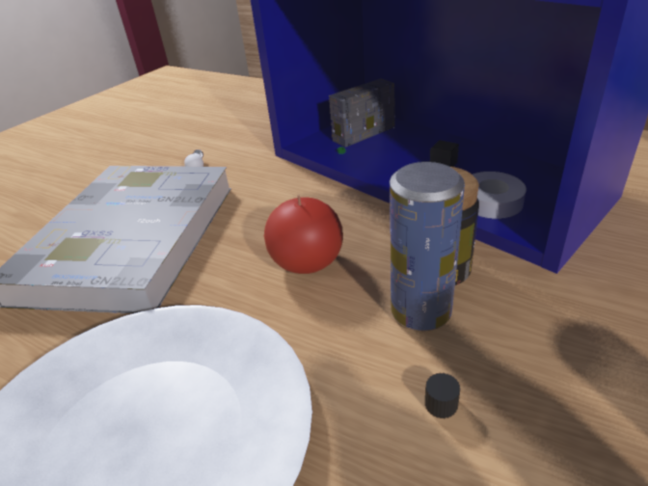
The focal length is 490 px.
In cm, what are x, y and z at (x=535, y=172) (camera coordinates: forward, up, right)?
(56.6, 8.5, 25.4)

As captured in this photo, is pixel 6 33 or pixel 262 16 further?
pixel 6 33

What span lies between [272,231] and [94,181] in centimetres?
27.9

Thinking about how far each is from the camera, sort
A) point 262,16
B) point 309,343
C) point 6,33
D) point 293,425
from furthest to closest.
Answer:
1. point 6,33
2. point 262,16
3. point 309,343
4. point 293,425

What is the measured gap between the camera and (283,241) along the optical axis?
43.6 cm

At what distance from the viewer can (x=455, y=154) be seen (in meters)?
0.58

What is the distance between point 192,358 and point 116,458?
0.285ft

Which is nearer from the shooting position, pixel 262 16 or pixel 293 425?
pixel 293 425

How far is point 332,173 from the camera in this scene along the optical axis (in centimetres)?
61.6

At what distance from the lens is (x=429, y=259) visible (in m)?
0.35

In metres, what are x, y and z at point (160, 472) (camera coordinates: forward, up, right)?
(0.323, -0.148, -0.104)

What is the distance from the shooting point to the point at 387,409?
1.138 ft

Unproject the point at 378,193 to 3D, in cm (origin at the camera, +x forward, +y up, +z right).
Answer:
(57.1, 5.9, 6.5)

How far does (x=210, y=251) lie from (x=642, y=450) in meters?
0.41

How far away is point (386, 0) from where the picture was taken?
2.110 feet

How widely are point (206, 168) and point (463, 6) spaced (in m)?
0.36

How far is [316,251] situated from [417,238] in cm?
11.9

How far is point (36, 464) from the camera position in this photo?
1.110 feet

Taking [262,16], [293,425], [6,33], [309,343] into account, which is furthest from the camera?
[6,33]

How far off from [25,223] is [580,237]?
0.61 meters

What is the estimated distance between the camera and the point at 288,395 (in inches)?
13.71

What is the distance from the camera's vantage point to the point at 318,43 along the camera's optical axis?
64.7 centimetres
